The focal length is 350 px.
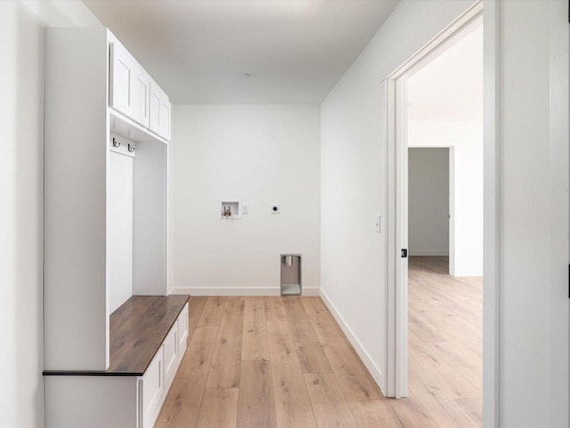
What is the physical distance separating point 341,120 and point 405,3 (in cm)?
156

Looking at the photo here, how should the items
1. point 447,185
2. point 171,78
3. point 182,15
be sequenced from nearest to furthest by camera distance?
1. point 182,15
2. point 171,78
3. point 447,185

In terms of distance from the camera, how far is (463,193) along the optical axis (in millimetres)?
6067

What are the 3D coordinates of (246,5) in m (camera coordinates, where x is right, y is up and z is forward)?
(-0.25, 1.34, 2.24)

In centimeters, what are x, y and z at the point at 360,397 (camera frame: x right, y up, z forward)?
(50, -122, 234)

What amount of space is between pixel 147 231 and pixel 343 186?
1937 millimetres

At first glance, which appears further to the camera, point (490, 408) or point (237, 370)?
point (237, 370)

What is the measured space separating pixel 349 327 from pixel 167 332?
1744 mm

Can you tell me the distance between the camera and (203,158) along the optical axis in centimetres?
466

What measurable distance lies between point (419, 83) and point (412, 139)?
80.7 inches

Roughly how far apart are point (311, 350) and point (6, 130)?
2633 millimetres

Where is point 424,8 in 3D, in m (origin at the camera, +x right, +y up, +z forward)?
(0.74, 1.10, 1.90)

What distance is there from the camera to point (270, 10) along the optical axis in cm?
231

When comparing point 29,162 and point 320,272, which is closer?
point 29,162

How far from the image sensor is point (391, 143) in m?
2.37

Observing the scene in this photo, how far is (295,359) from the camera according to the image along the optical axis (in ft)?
9.36

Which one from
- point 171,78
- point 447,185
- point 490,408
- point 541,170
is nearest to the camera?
point 541,170

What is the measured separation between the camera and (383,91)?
2441 mm

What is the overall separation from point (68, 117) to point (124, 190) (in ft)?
3.74

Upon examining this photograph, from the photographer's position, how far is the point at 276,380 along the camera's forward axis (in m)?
2.51

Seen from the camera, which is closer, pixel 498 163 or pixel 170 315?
pixel 498 163

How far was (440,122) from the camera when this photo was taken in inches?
237

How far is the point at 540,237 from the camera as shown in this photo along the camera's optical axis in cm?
118
